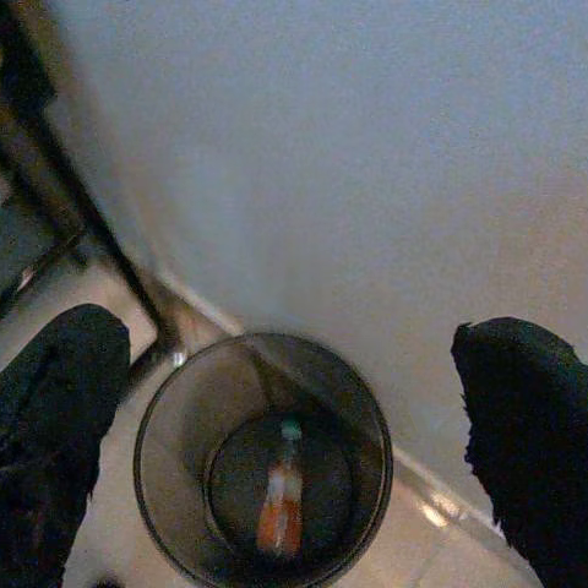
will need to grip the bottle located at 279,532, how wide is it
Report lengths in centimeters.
Approx. 4.4 cm.

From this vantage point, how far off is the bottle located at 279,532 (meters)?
Approx. 0.605 m.

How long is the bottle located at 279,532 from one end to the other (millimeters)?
Approx. 166 mm.

